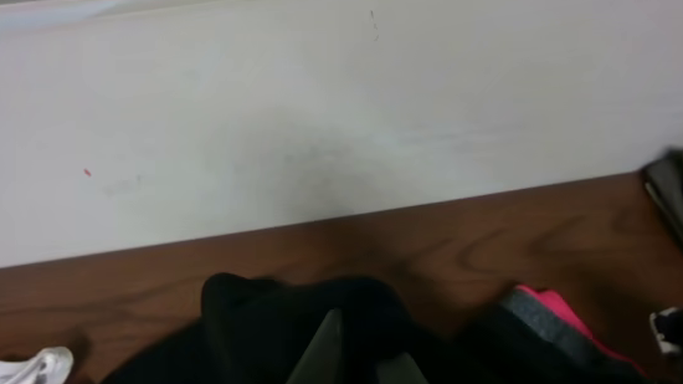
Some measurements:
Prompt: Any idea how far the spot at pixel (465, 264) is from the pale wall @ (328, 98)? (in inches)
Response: 11.8

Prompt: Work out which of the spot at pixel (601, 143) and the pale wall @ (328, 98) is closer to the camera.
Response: pale wall @ (328, 98)

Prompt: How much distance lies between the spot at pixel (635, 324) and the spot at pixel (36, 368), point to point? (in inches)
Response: 28.4

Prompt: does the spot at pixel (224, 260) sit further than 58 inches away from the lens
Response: No.

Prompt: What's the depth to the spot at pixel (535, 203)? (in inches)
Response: 24.2

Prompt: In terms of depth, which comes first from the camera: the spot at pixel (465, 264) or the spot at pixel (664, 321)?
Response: spot at pixel (664, 321)

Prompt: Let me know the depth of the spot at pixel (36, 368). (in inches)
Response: 18.8

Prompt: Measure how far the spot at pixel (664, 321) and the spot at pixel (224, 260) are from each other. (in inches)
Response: 21.0

